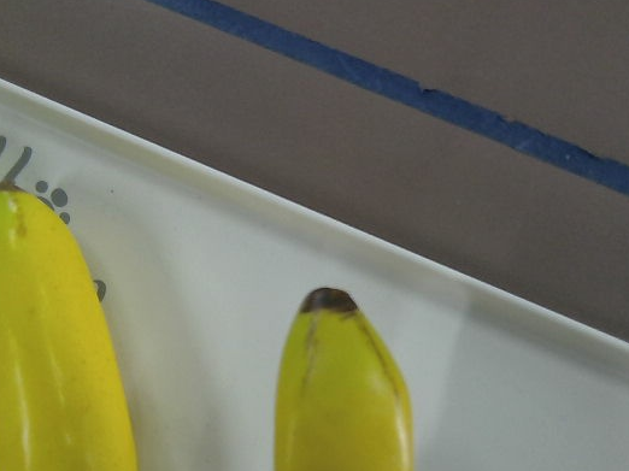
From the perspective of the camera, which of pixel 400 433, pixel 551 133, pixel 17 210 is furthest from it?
pixel 551 133

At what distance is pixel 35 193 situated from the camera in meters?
0.21

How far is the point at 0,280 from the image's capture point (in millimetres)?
173

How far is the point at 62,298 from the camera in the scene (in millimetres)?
176

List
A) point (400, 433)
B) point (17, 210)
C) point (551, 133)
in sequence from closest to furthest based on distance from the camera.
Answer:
point (400, 433), point (17, 210), point (551, 133)

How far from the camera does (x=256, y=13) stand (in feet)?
0.71

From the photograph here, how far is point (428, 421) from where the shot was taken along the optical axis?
0.628ft

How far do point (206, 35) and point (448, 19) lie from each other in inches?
3.59

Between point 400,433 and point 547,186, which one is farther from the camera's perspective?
point 547,186

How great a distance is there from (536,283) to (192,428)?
0.13m

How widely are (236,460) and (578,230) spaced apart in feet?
0.47

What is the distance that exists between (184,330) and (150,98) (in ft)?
0.30

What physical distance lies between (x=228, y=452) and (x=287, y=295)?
0.193 ft

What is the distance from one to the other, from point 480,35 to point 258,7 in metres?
0.08

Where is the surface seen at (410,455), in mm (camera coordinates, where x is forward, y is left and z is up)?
(131, -22, -52)

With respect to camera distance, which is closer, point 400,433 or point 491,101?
point 400,433

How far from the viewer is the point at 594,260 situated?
0.20 meters

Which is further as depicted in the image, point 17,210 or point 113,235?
point 113,235

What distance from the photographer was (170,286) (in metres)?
0.20

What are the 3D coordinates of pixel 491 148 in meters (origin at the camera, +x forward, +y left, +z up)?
(0.203, -0.063, 0.031)

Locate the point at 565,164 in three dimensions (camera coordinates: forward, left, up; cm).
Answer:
(20.0, -8.8, 2.5)

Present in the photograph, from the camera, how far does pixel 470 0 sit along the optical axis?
21.0 cm

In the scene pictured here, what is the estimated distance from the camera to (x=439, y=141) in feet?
0.67
